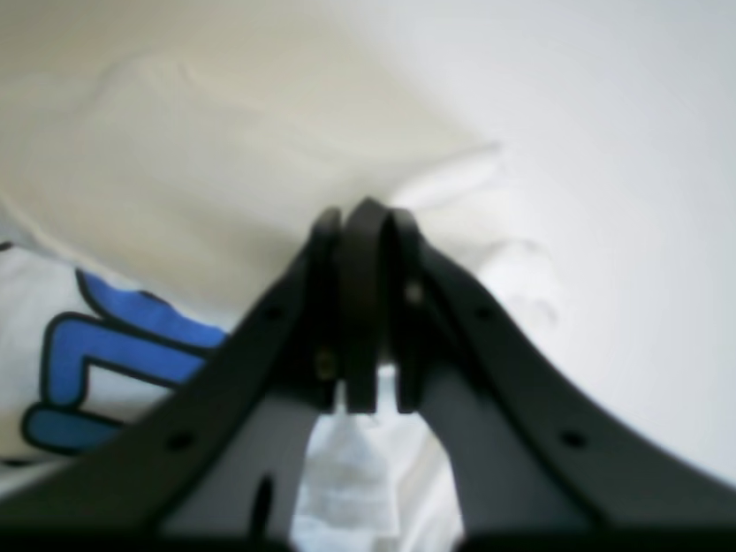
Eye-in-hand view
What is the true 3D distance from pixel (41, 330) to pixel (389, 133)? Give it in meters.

Around 0.168 meters.

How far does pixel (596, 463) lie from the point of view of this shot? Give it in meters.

0.054 meters or so.

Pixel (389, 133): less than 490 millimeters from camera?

yes

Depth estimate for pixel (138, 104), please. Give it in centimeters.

Its depth is about 20.3 centimeters.

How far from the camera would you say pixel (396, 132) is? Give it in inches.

Somewhere near 8.2 inches.

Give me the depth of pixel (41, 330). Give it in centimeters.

About 20.5 centimeters.

